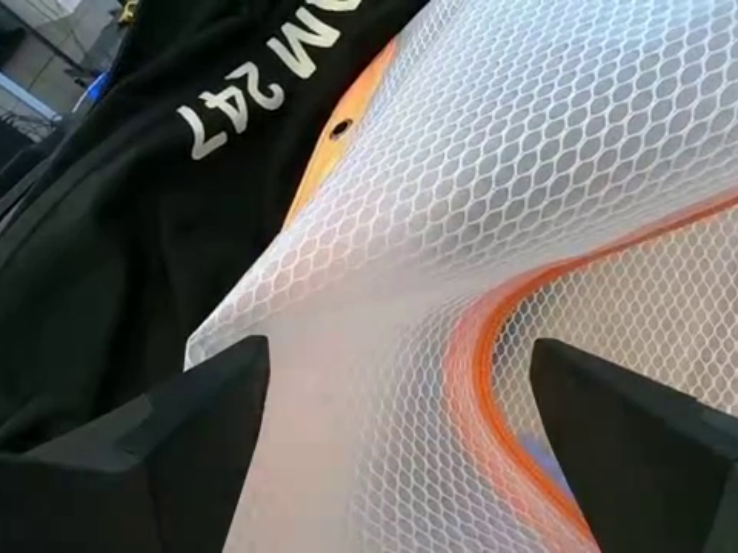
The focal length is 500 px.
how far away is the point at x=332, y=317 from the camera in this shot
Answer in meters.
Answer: 0.115
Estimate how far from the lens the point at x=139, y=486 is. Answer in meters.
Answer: 0.059
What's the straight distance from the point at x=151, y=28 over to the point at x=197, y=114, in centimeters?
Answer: 5.6
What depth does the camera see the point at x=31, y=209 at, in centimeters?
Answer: 20.8
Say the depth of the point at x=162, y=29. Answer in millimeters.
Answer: 253
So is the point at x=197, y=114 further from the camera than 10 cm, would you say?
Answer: Yep.
